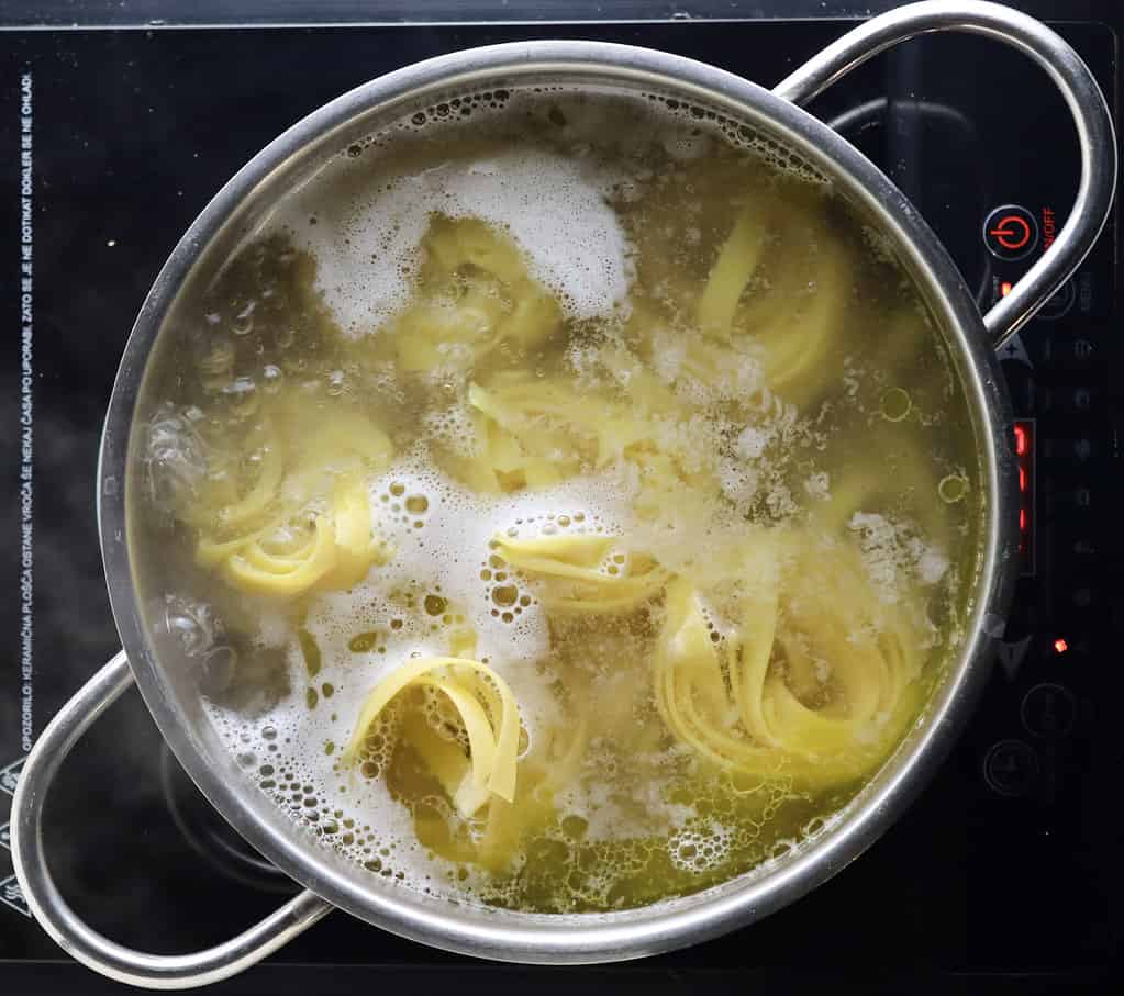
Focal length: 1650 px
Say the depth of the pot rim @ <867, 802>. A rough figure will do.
Approximately 0.44 m.
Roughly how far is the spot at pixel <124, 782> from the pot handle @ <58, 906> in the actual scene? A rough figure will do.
Straight line: 0.05 m.
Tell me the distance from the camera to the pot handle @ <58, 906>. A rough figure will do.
Estimated at 0.44 m.
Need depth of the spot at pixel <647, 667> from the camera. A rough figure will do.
The spot at pixel <647, 667> sits about 0.45 m away.
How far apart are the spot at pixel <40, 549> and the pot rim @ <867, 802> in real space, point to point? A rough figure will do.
About 0.25 m, straight-line.
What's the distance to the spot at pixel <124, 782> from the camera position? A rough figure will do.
Close to 0.48 m.
